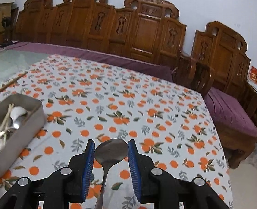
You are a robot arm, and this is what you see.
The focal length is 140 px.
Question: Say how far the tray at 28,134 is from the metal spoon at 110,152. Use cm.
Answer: Approximately 23.4 centimetres.

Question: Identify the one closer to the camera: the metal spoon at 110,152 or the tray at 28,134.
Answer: It's the metal spoon.

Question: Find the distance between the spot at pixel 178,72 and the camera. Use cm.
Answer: Somewhere near 99.4 centimetres.

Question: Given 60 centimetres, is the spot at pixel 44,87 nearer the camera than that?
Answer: yes

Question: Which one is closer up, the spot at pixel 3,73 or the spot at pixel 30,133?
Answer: The spot at pixel 30,133 is in front.

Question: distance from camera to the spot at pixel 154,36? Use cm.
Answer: 119.2 centimetres or so.

